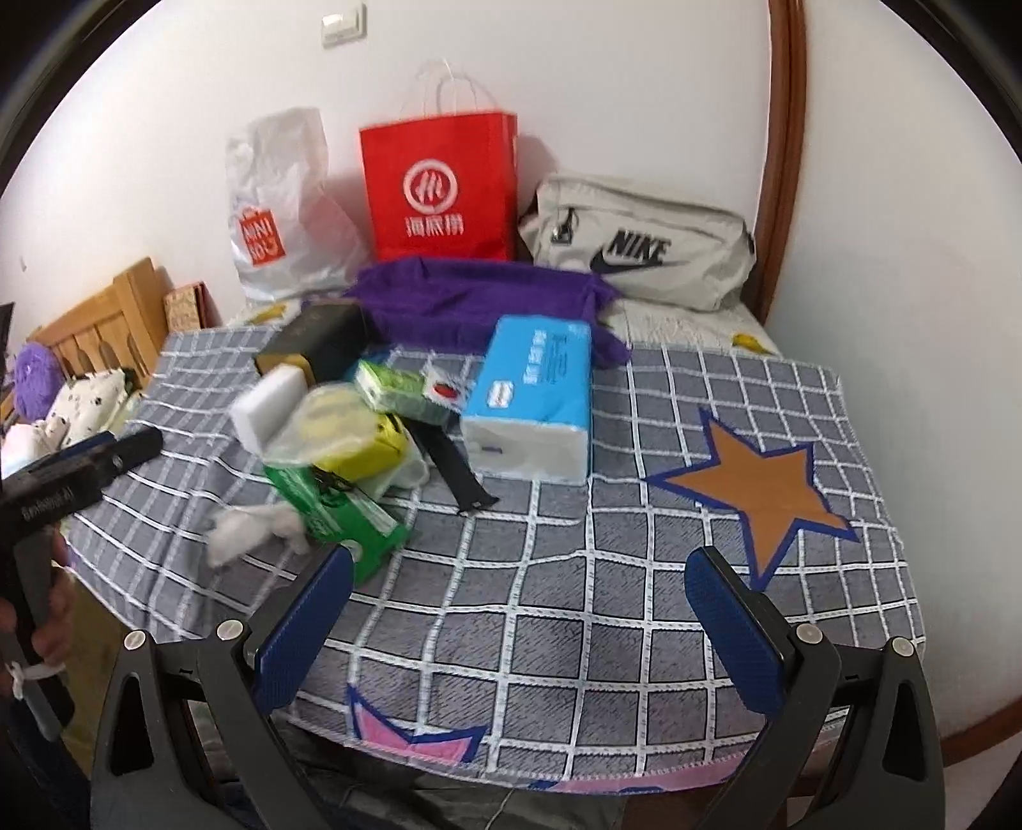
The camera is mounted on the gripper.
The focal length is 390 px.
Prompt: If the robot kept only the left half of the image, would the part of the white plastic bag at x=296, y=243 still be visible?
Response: Yes

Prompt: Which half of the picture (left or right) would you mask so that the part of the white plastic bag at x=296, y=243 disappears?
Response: Left

